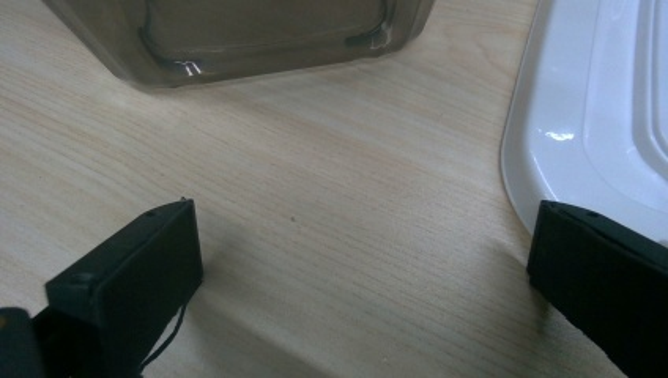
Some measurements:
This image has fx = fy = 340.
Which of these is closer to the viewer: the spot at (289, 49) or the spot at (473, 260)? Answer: the spot at (473, 260)
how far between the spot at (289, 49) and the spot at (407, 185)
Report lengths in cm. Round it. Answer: approximately 7cm
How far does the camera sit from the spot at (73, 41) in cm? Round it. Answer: approximately 14cm
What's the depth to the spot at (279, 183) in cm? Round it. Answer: approximately 11cm
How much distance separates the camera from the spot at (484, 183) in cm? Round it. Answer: approximately 11cm
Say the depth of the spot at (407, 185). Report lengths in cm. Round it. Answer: approximately 11cm
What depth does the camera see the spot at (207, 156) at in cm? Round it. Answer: approximately 12cm
